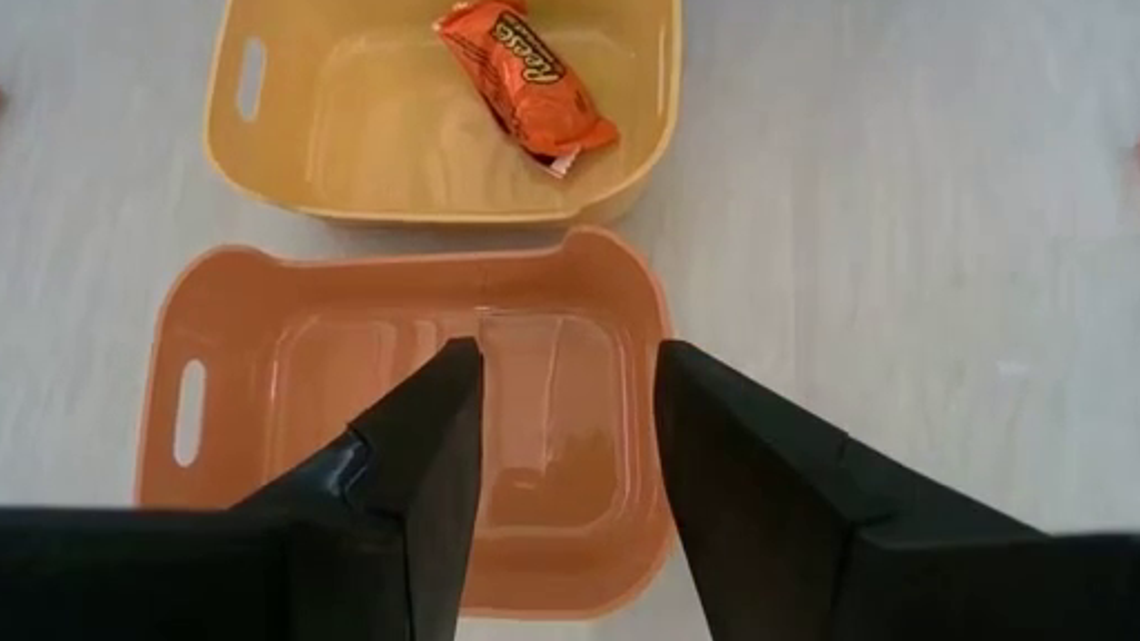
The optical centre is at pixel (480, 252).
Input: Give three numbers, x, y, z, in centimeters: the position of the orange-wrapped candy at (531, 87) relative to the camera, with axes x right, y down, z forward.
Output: 1.8, -6.0, 26.0
